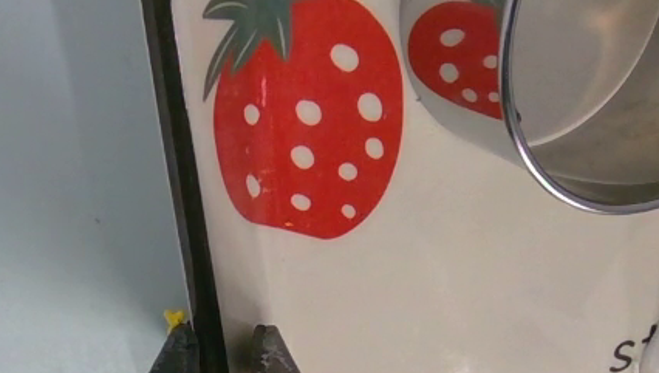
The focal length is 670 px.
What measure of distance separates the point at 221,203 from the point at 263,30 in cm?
3.5

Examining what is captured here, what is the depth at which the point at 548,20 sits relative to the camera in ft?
0.481

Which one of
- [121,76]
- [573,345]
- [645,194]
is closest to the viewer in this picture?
[121,76]

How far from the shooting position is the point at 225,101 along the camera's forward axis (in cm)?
12.9

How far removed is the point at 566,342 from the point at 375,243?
2.85 inches

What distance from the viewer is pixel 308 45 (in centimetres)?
13.2

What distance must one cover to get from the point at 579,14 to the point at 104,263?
11.1 centimetres

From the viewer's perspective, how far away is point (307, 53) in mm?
132

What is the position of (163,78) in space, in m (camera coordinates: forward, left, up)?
(0.124, 0.031, 0.020)

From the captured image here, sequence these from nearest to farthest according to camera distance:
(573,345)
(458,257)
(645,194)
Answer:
(645,194) < (458,257) < (573,345)

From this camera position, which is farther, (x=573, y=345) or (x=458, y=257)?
(x=573, y=345)

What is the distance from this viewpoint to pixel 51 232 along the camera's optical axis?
12.7 cm

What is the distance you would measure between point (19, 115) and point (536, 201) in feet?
0.389

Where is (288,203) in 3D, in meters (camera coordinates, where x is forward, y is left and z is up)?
(0.143, 0.009, -0.004)

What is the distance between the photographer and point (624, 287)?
7.50 inches

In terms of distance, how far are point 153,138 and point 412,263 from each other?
0.225 feet

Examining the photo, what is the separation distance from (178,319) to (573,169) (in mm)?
90

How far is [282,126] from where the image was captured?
136 millimetres

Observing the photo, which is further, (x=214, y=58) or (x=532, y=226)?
(x=532, y=226)

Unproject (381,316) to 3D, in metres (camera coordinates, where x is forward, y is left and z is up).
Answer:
(0.163, -0.012, -0.032)

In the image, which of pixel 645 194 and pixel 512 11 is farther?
pixel 645 194

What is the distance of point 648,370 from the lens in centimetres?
20.5

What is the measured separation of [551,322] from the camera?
18.6cm
